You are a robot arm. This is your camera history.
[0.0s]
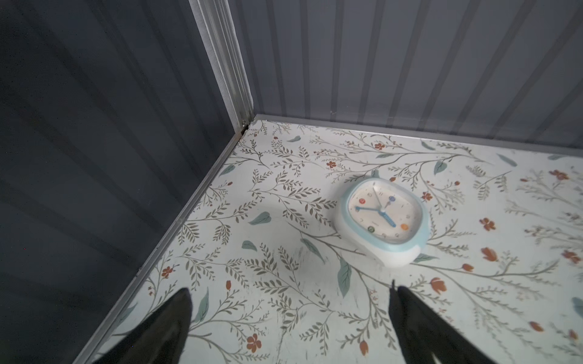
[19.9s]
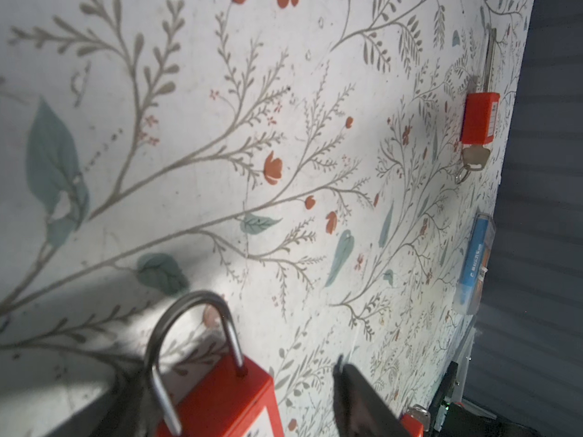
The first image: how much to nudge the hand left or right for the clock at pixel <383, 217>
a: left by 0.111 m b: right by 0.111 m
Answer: b
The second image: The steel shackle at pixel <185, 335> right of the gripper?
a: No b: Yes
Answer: a
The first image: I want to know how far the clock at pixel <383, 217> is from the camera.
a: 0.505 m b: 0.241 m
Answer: b
